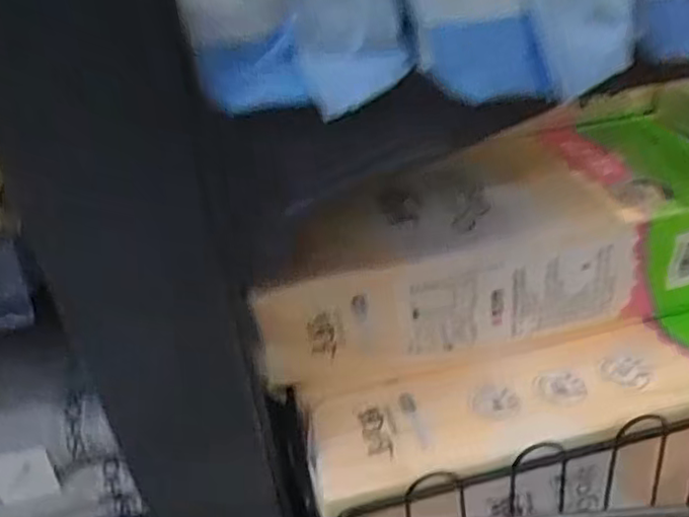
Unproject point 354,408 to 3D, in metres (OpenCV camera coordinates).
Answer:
(0.007, 0.109, 0.477)

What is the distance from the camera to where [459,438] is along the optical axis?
0.431 m

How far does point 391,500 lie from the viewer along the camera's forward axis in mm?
410

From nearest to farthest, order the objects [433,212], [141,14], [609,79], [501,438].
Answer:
[141,14], [609,79], [501,438], [433,212]

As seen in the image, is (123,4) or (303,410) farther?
(303,410)

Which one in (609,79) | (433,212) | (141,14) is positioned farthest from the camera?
(433,212)

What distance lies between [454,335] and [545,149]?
18.1 cm

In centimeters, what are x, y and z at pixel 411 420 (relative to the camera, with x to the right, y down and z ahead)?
(4.6, 11.1, 44.6)

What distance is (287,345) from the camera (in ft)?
1.444

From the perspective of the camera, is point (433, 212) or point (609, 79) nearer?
point (609, 79)

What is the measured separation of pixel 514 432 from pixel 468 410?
0.036 m

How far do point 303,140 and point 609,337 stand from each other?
31.2 centimetres

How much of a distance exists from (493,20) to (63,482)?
16.44 inches

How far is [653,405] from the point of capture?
0.437 m

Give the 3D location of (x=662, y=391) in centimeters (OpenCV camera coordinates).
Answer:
(22.0, 9.2, 44.5)

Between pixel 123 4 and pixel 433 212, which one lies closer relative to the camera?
pixel 123 4

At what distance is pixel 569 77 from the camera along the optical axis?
304mm

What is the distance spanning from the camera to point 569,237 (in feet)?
1.435

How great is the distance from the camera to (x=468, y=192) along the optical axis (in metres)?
0.490

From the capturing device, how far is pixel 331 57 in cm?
29.3

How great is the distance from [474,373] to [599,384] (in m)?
0.088

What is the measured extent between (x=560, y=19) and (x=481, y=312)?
8.64 inches

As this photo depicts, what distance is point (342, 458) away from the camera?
1.401ft
